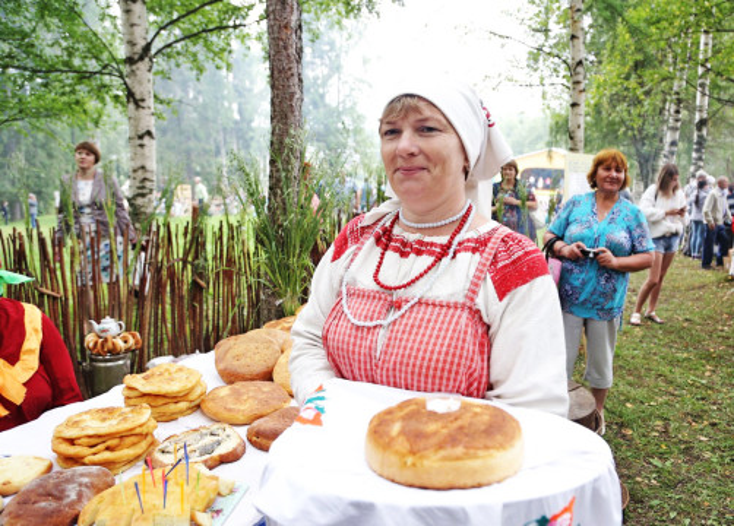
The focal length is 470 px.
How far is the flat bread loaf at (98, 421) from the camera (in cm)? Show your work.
Endpoints: (53, 432), (156, 422)
True size ≈ 41.3 cm
Apparent size = √((156 - 53)² + (432 - 422)²) = 103 px
Distance from the camera = focal length · true size / apparent size = 470 · 41.3 / 103 = 188.5 cm
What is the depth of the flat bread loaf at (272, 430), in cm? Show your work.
Endpoints: (295, 405), (256, 449)
True size ≈ 25.1 cm
Apparent size = √((295 - 256)² + (449 - 405)²) = 59 px
Distance from the camera = focal length · true size / apparent size = 470 · 25.1 / 59 = 199.9 cm
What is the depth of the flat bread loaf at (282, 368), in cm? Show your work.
Endpoints: (288, 347), (291, 396)
True size ≈ 28.4 cm
Apparent size = √((291 - 288)² + (396 - 347)²) = 49 px
Distance from the camera = focal length · true size / apparent size = 470 · 28.4 / 49 = 272.4 cm
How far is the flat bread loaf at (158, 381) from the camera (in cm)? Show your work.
Endpoints: (123, 380), (202, 380)
True size ≈ 38.9 cm
Apparent size = 202 - 123 = 79 px
Distance from the camera = focal length · true size / apparent size = 470 · 38.9 / 79 = 231.4 cm
